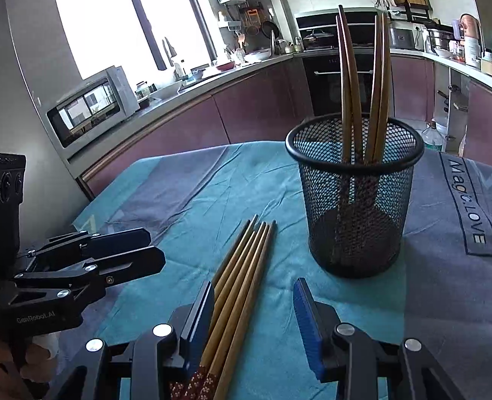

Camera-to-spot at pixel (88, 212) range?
407 mm
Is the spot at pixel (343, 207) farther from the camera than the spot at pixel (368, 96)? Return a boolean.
False
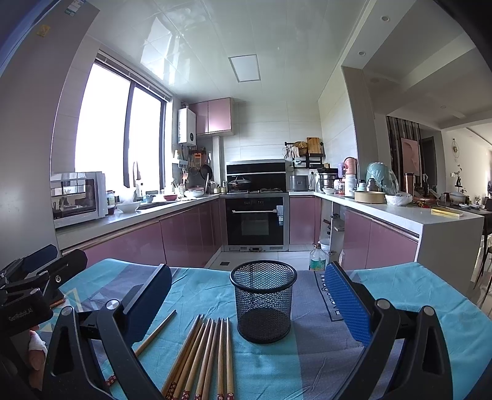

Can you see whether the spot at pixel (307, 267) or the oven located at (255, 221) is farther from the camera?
The oven located at (255, 221)
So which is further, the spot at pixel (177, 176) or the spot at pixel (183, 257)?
The spot at pixel (177, 176)
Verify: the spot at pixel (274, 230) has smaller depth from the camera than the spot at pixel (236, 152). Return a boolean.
True
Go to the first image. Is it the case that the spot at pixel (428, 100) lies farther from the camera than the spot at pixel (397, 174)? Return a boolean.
True
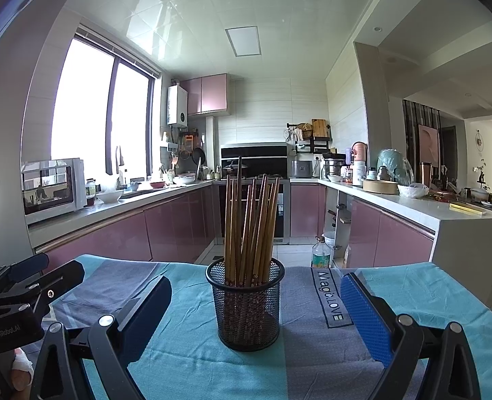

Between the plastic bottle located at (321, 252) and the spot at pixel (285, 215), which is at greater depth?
The spot at pixel (285, 215)
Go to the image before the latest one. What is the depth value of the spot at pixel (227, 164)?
2791 mm
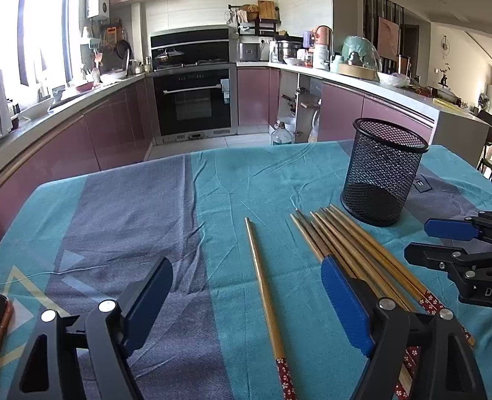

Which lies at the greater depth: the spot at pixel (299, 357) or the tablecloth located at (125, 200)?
The tablecloth located at (125, 200)
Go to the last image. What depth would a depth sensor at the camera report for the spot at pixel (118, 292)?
146 mm
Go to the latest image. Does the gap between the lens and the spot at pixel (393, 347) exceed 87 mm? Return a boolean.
False
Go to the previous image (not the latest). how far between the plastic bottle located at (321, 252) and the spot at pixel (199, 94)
2446 mm
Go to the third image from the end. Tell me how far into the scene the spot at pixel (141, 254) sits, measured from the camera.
894 mm
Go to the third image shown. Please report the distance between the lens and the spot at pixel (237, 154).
2753 mm
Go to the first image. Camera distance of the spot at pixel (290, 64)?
1933 mm
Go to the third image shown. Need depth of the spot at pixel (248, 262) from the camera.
250 mm
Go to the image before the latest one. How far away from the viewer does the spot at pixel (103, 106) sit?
1389 mm
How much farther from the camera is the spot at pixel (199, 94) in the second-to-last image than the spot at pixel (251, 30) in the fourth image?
408 mm
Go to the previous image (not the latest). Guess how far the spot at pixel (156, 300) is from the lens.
84 mm
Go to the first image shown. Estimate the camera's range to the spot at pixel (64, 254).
142 mm
